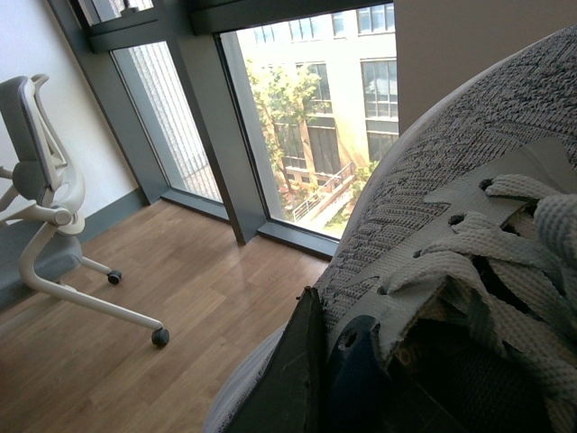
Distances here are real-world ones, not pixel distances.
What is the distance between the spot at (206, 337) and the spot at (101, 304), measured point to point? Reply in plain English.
Roughly 33.1 cm.
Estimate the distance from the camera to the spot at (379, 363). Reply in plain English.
Roughly 6.5 cm from the viewpoint.
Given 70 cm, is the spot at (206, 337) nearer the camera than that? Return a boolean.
False
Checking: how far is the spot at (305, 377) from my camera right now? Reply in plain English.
Looks like 6.6 cm.
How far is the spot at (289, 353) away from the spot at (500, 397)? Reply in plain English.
They're about 4.5 cm apart.
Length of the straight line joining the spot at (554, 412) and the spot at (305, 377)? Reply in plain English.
~5.2 cm
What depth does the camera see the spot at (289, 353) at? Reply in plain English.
I'd say 7.2 cm.
